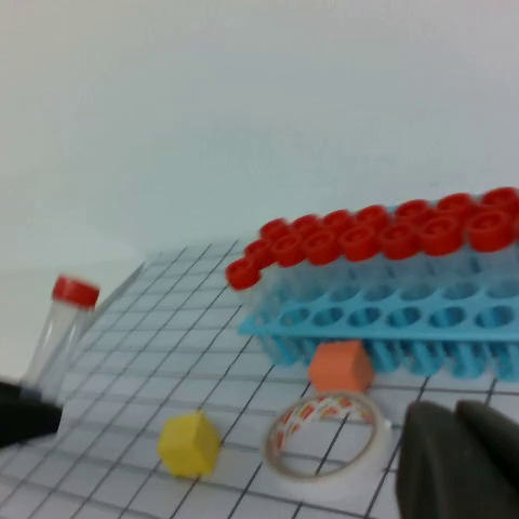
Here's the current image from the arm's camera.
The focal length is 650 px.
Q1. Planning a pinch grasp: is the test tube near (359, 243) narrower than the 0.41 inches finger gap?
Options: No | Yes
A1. No

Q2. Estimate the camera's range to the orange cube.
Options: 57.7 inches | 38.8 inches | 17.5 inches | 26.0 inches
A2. 17.5 inches

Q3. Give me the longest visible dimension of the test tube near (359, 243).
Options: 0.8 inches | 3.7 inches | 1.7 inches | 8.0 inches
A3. 1.7 inches

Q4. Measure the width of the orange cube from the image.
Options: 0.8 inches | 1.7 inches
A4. 1.7 inches

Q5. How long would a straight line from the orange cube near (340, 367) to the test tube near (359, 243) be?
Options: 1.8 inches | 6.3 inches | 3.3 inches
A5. 3.3 inches

